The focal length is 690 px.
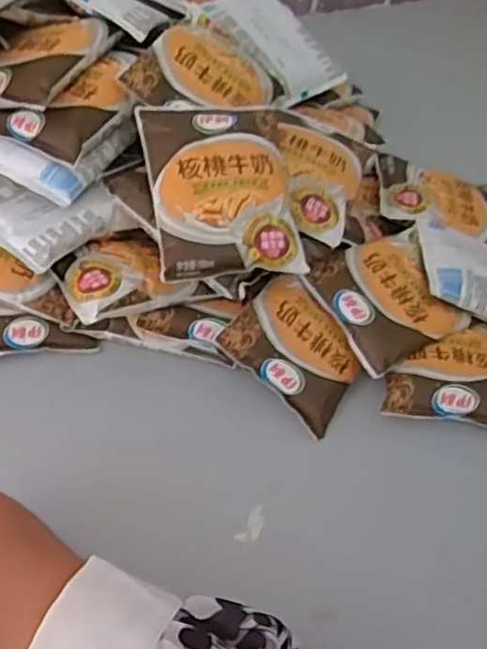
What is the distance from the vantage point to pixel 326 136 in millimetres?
545

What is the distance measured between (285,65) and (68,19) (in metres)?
0.195

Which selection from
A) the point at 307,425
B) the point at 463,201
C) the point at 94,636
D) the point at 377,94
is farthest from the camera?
the point at 377,94

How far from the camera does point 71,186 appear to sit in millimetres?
475

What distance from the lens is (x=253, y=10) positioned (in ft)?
2.101

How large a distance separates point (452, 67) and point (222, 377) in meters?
0.605

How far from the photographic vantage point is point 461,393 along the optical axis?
1.532ft

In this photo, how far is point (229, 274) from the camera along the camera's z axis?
46.8cm

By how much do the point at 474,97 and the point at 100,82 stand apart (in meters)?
0.530

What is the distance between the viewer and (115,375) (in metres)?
0.499

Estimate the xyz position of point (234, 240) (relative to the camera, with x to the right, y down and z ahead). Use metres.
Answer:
(-0.006, -0.054, 0.454)

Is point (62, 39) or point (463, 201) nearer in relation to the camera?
point (62, 39)

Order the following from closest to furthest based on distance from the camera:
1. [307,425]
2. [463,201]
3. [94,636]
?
1. [94,636]
2. [307,425]
3. [463,201]

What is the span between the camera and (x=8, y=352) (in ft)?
1.598

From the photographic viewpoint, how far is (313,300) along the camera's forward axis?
19.51 inches

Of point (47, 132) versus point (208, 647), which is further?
point (47, 132)

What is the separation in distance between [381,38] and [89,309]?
0.664m

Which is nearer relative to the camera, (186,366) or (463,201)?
(186,366)

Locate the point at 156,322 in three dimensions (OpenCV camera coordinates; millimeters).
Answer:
(-60, -1, 476)

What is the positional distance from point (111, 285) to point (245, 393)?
0.120 meters

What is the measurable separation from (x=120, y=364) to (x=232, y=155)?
0.545 feet

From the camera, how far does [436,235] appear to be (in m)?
0.546

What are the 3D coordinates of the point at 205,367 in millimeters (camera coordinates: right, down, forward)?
(-27, 32, 503)
